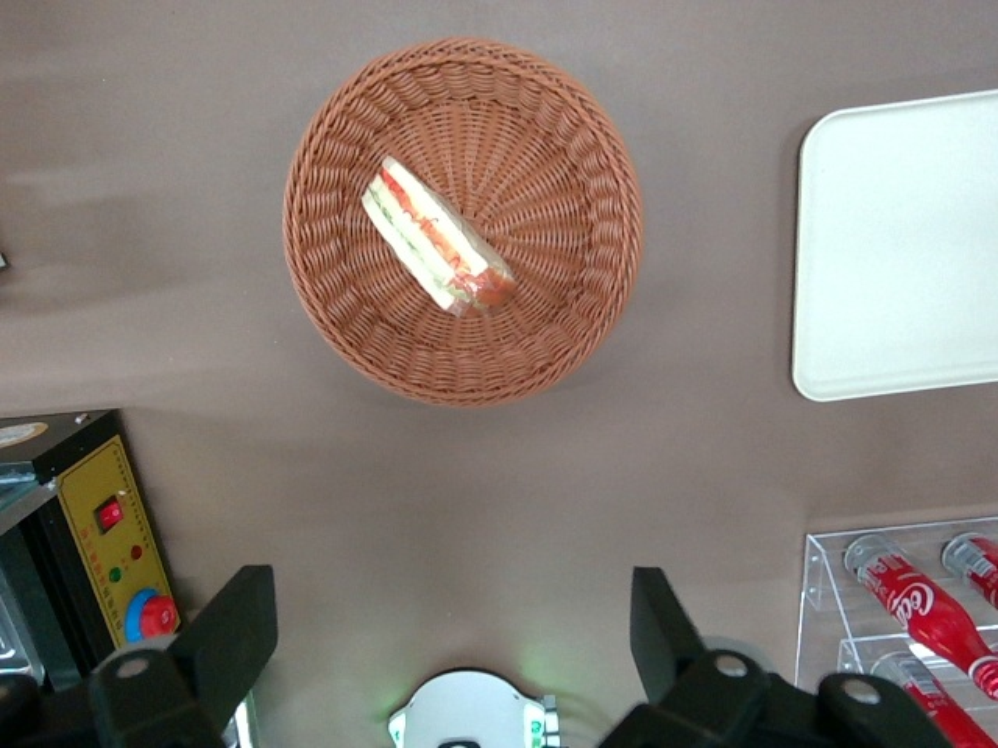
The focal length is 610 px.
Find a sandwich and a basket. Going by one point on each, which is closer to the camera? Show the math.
Sandwich: pixel (437, 237), depth ≈ 44.7 cm
Basket: pixel (546, 142), depth ≈ 50.9 cm
Depths: 44.7 < 50.9
Answer: sandwich
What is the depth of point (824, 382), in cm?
59.7
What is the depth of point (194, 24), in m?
0.490
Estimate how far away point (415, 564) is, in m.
0.662
